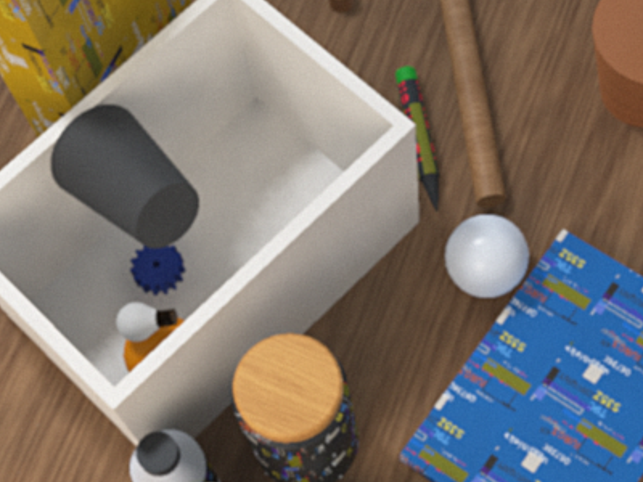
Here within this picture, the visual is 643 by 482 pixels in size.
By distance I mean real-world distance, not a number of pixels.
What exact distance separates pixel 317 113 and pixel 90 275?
239 mm

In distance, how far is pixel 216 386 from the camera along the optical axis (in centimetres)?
104.7

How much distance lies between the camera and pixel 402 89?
1.185m

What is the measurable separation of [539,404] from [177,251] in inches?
12.92

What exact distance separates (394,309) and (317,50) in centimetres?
22.9

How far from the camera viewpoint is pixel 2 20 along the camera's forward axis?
97.1 cm

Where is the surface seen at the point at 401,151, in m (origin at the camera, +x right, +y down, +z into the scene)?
(0.059, -0.066, 1.010)

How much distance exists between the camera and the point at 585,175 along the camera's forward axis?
1.154 meters

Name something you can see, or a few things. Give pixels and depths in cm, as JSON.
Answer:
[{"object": "bulb", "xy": [143, 320], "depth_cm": 103.8}, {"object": "hammer", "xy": [455, 15], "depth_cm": 120.0}, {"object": "gear", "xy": [158, 269], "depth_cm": 113.2}]

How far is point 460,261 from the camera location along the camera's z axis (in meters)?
1.073

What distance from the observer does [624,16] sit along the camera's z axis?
110.2 centimetres

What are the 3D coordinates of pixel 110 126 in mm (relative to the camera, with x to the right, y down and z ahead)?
(-157, -85, 1010)

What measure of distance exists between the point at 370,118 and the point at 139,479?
0.319 metres

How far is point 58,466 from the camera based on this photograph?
3.572 ft

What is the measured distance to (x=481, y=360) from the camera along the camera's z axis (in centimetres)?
108.1
